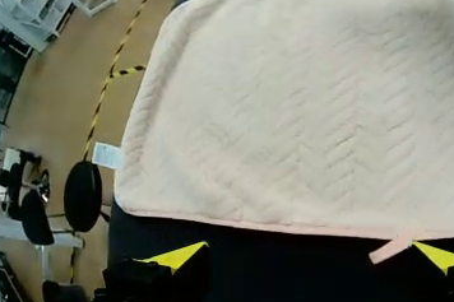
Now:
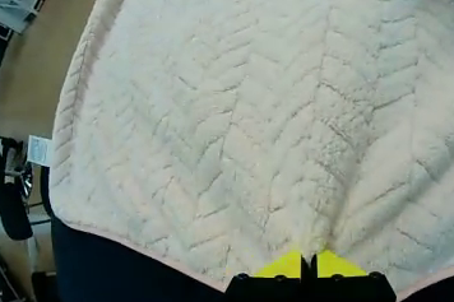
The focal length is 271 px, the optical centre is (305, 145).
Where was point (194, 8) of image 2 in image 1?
[252, 57]
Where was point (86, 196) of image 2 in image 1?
[158, 195]
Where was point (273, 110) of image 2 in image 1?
[317, 131]
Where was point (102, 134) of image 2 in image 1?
[177, 147]
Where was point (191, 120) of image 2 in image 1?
[258, 138]
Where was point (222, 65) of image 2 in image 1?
[279, 101]
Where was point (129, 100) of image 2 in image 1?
[202, 122]
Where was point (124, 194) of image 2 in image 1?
[199, 191]
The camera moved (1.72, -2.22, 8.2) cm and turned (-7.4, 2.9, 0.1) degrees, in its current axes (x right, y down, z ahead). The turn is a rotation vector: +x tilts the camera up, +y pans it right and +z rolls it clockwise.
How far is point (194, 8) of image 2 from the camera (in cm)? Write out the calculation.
Same point in image 1: (252, 57)
Lens distortion: too large to triangulate
Depth by eye ≈ 18.5 cm
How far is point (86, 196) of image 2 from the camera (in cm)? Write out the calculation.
Same point in image 1: (158, 195)
Lens distortion: too large to triangulate
Depth by eye ≈ 17.2 cm
